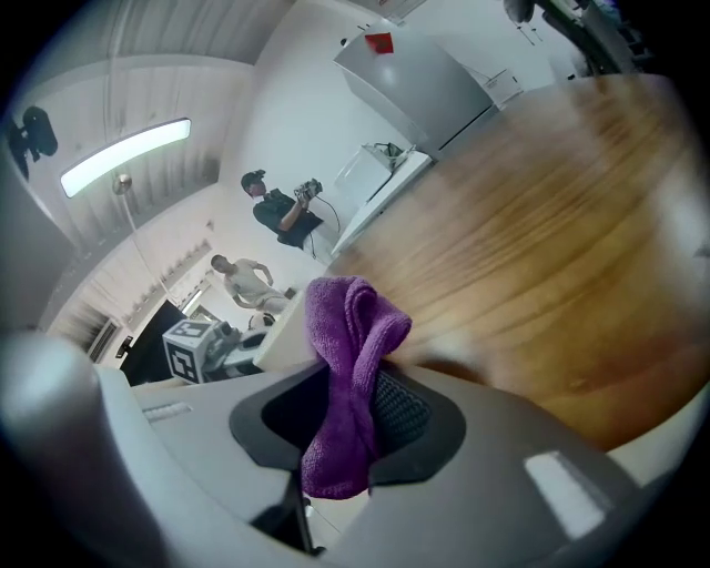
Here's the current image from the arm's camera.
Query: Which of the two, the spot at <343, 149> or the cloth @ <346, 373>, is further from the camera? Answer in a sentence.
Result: Comparing how far the spot at <343, 149> and the cloth @ <346, 373> are from the camera, the farther is the spot at <343, 149>.
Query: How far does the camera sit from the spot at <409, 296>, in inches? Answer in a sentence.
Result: From the lens, the spot at <409, 296> is about 7.1 inches away.
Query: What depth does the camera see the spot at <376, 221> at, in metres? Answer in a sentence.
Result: From where the picture was taken, the spot at <376, 221> is about 0.564 metres away.
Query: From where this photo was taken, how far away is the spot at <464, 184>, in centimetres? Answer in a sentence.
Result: Looking through the camera, the spot at <464, 184> is about 22.3 centimetres away.
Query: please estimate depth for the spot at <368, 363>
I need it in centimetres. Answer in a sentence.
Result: Looking through the camera, the spot at <368, 363> is about 8.7 centimetres away.
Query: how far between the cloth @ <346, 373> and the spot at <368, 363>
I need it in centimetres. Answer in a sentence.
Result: The segment joining the cloth @ <346, 373> and the spot at <368, 363> has a length of 1.6 centimetres.
